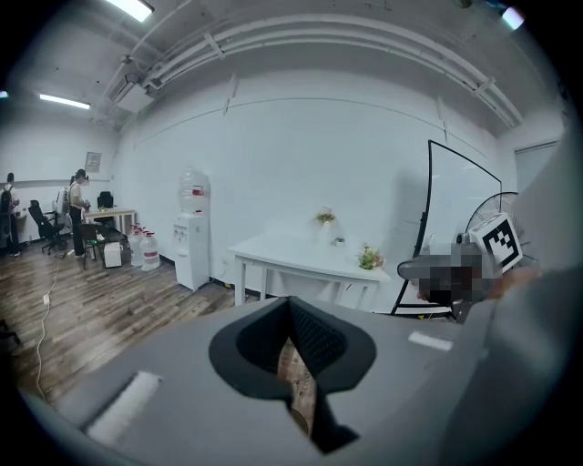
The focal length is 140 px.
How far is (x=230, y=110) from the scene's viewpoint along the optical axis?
1.255 metres

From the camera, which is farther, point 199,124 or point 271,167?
point 199,124

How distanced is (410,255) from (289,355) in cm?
139.8

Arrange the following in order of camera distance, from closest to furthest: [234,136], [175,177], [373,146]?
[373,146] → [234,136] → [175,177]

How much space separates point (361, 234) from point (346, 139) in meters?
0.885

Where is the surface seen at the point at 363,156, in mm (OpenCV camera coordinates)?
(685, -665, 1065)

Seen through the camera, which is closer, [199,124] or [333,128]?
[333,128]

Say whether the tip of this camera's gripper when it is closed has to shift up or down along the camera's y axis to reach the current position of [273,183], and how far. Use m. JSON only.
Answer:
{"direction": "up", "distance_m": 0.489}

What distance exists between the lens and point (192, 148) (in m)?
1.408

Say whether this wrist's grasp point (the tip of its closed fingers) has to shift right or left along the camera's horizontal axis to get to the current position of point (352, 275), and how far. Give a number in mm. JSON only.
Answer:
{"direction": "right", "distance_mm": 309}

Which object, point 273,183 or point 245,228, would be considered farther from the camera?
point 245,228

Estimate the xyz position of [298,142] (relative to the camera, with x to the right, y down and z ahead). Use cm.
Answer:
(9.5, -81.9, 116.3)

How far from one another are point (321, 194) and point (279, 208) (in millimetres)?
407

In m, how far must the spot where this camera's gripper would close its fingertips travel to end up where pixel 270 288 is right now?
1.437

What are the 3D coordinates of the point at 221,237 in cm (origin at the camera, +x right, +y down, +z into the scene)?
(-74.6, 8.8, 145.3)

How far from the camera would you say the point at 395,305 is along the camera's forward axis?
874 mm

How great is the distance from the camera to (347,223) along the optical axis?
1.171m

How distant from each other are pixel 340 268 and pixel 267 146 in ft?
4.141

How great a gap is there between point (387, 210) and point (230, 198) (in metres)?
1.554

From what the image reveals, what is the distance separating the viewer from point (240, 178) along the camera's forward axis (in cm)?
132.3

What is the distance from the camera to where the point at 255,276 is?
1.435m

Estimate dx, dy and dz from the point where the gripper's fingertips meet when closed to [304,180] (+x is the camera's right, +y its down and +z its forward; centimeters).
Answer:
(14.1, -49.5, 108.8)

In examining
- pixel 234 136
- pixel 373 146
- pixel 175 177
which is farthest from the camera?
pixel 175 177

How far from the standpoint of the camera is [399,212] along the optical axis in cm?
106.1

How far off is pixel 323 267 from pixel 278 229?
718 millimetres

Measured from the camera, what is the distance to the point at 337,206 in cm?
117.1

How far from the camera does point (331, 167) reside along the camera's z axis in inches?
44.77
